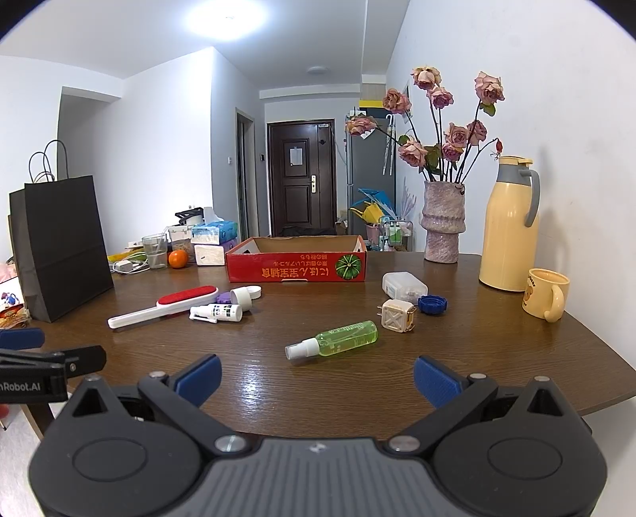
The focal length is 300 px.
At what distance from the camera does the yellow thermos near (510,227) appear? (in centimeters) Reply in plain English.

Depth: 55.0 cm.

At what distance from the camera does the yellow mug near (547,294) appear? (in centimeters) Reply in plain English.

Depth: 43.4 cm.

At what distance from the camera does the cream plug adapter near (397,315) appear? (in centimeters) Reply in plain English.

Depth: 44.1 cm.

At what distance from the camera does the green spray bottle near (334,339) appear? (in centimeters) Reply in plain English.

Depth: 38.7 cm.

